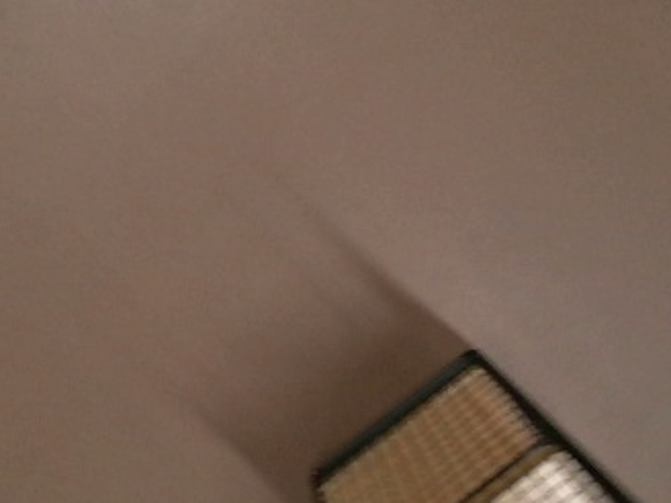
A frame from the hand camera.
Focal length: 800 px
### Has the basket at pixel 449,473 got more than 290 mm of space between it and the camera? True or false?
True

### Between pixel 446,456 and pixel 346,362, which is nearer the lens?
Pixel 446,456

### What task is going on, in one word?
Unclear

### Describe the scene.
A blurry, mostly plain brownish-grey surface fills the view. At the bottom right is part of a dark-edged object with tan and whitish woven-looking areas, and a soft shadow extends from it. No gripper fingers are visible.

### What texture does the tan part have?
It has a woven, grid-like texture.

### Find the distance between pixel 620,37 and the camera. Report lengths in mm. A rough figure will do.
575 mm

